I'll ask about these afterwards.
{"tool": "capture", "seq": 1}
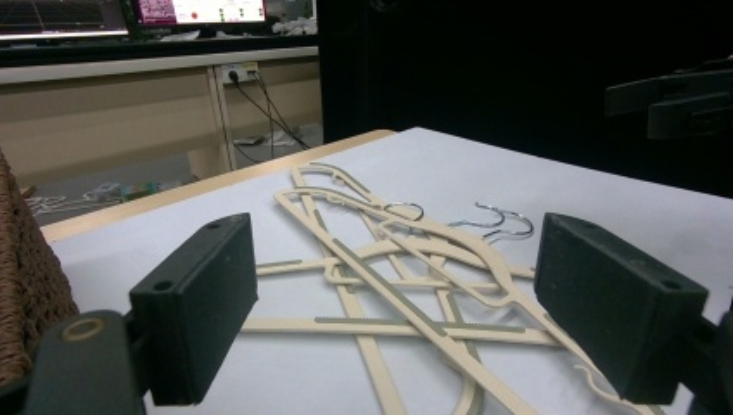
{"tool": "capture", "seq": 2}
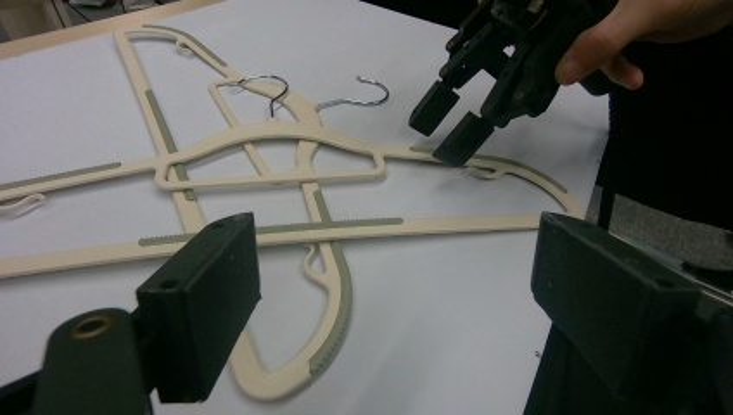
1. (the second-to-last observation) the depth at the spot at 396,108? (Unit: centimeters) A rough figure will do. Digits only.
147
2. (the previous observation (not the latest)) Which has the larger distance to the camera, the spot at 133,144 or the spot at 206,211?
spot at 133,144
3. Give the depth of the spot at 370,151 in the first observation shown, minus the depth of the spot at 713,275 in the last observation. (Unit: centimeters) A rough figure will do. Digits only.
-33
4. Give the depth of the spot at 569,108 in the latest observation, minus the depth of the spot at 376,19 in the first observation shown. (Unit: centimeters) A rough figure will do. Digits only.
-101
